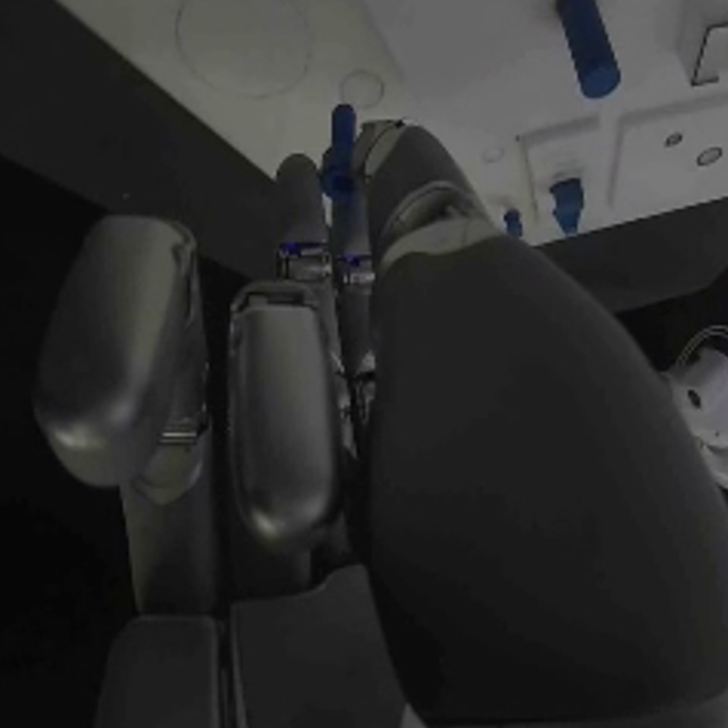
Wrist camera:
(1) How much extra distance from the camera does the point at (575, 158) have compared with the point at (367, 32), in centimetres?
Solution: approx. 7.4 centimetres
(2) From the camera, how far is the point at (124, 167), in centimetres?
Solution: approx. 23.0 centimetres
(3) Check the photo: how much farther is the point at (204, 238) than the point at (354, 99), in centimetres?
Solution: approx. 12.5 centimetres
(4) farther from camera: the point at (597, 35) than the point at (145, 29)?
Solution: no
